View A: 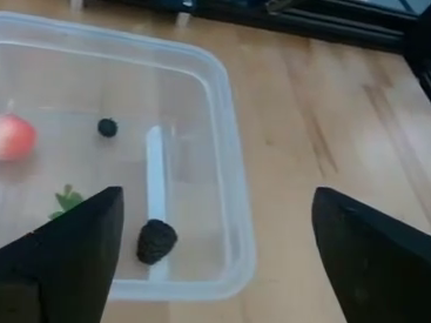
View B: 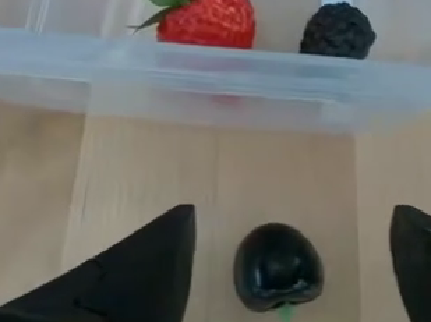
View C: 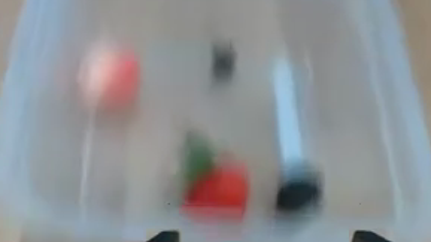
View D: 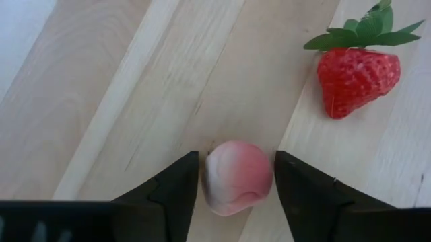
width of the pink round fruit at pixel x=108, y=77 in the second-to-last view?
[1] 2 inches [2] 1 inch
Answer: [2] 1 inch
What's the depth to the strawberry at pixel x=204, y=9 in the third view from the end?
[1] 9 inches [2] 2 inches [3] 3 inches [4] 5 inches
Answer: [4] 5 inches
